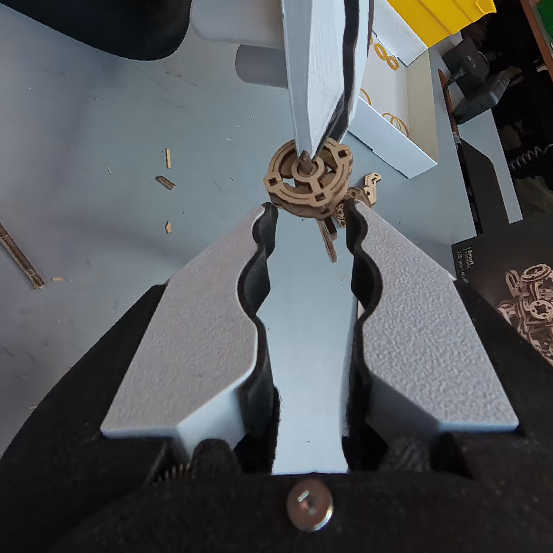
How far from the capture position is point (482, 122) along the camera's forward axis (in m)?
0.561

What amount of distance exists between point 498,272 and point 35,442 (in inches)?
14.38

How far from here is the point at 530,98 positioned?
168.7 centimetres

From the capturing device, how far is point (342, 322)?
0.860ft

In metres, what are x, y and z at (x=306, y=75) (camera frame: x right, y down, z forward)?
(0.010, -0.066, 0.117)

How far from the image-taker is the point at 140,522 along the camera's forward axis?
0.178ft

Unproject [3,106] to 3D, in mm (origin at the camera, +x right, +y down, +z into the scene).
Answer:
(-118, -76, 174)

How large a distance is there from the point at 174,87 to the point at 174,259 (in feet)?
0.357

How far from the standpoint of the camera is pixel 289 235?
0.254 metres

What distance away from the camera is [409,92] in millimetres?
414

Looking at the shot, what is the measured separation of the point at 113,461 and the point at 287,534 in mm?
30

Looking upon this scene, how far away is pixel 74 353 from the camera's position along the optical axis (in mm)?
169

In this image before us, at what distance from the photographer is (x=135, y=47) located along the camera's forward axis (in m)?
0.209

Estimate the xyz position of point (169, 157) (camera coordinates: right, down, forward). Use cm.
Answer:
(-5.8, -6.9, 21.5)

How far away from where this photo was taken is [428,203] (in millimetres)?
379
